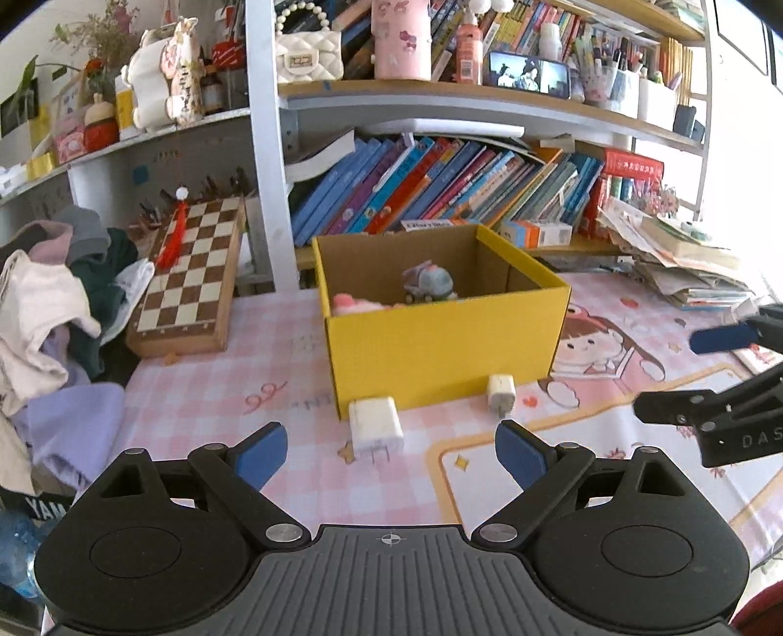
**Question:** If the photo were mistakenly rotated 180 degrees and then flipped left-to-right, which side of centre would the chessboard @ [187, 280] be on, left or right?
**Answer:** left

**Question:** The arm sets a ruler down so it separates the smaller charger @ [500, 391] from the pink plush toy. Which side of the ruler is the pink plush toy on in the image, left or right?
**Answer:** left

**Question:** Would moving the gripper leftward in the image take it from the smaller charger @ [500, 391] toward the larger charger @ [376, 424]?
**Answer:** yes

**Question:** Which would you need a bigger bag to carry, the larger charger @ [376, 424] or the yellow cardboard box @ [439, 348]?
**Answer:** the yellow cardboard box

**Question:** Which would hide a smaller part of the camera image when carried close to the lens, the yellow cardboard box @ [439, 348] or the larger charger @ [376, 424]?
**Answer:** the larger charger

